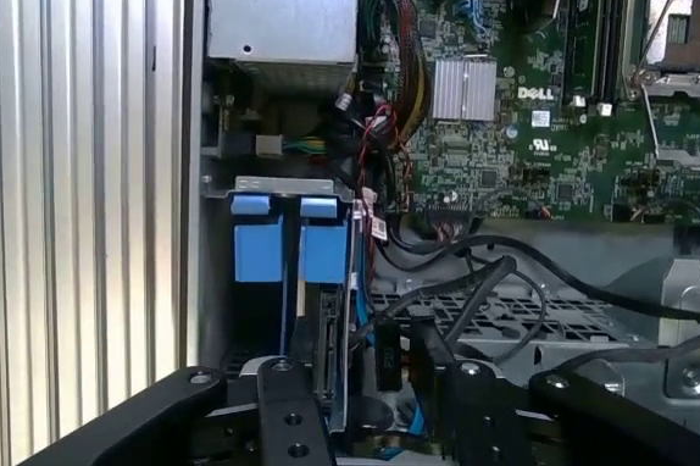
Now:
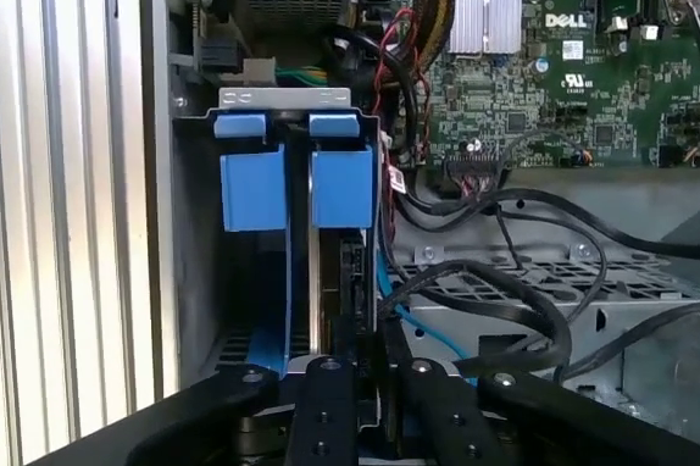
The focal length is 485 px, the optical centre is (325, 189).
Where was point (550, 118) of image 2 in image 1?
[518, 176]
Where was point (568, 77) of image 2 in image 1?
[536, 141]
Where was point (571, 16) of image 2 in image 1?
[540, 89]
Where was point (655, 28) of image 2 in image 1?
[609, 106]
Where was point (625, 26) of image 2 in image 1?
[583, 103]
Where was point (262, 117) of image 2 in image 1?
[267, 199]
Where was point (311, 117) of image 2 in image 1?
[302, 201]
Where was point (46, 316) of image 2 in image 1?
[84, 321]
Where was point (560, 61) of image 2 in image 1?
[529, 128]
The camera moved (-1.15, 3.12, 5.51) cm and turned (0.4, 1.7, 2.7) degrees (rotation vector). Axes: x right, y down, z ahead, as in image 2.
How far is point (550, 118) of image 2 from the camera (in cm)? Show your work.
Same point in image 1: (518, 176)
Lens distortion: small
Corrected for the turn = (518, 176) rotated by (-0.4, -1.7, -2.7) degrees = (501, 171)
Parallax in y = 171 - 118 = 53 px
Pixels from centre = 171 - 189 = -18 px
Depth = (focal length × move down - pixels from centre × move ahead) / parallax = (485 × 3.12 - (-18) × 5.51) / 53 = (1513.2 - (-99.18)) / 53 = 1612.38 / 53 = 30.4 cm
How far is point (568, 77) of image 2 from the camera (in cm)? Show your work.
Same point in image 1: (536, 141)
Lens distortion: small
Corrected for the turn = (536, 141) rotated by (-0.4, -1.7, -2.7) degrees = (517, 136)
Parallax in y = 136 - 77 = 59 px
Pixels from centre = 136 - 189 = -53 px
Depth = (focal length × move down - pixels from centre × move ahead) / parallax = (485 × 3.12 - (-53) × 5.51) / 59 = (1513.2 - (-292.03)) / 59 = 1805.23 / 59 = 30.6 cm
